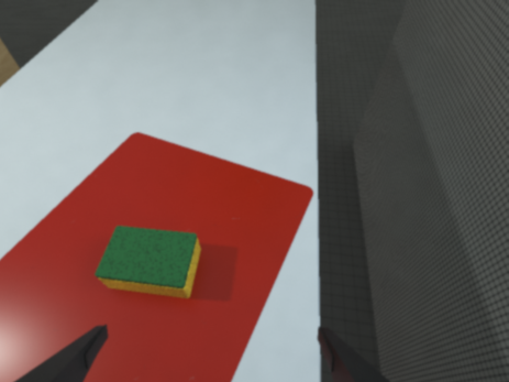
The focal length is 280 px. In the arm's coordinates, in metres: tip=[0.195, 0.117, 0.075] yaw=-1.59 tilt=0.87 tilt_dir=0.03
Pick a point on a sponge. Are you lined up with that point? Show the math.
Sponge: pixel (150, 261)
Spot straight below the gripper: (231, 373)
Offset right in the image ≈ -0.083 m
Offset up in the image ≈ 0.095 m
Image right, in the arm's axes = (cos(yaw), sin(yaw)) = (cos(-1.59), sin(-1.59)) = (-0.019, -1.000)
Image up, in the arm's axes = (-sin(yaw), cos(yaw)) = (1.000, -0.019)
Move = offset right × image right + offset up × image up = -0.083 × (-0.019, -1.000) + 0.095 × (1.000, -0.019) = (0.097, 0.081) m
New position = tip + move = (0.195, 0.117) + (0.097, 0.081) = (0.292, 0.198) m
Length of the move = √(0.097² + 0.081²) = 0.126 m
Lined up (within 0.02 m)? 0.126 ≥ 0.02, so no
